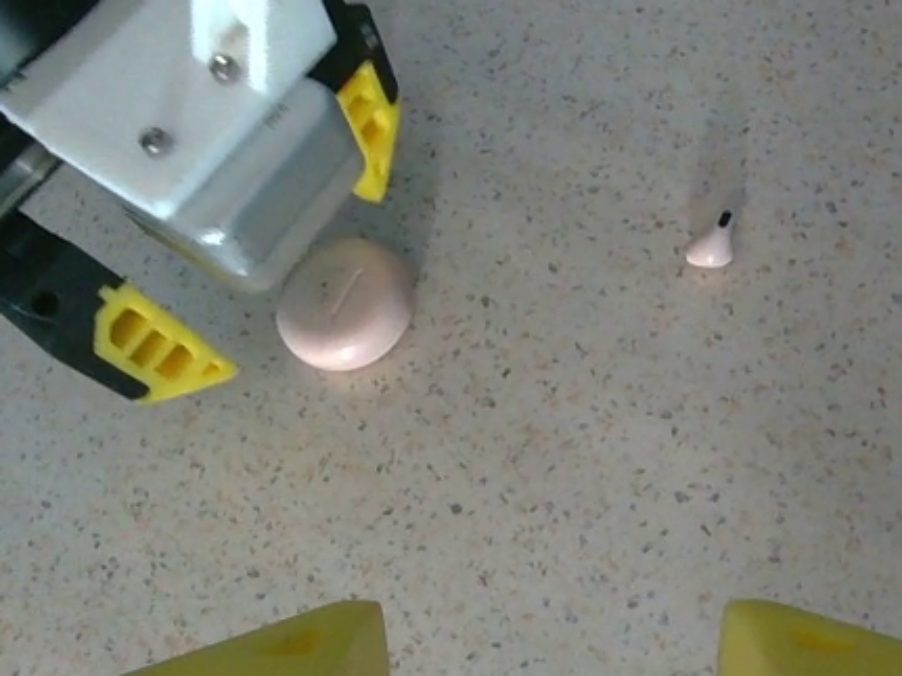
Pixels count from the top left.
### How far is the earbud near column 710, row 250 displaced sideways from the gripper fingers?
Right by 2.1 inches

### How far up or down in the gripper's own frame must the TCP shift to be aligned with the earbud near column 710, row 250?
Down by 0.9 inches

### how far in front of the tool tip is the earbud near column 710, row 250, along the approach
Roughly 7.4 inches

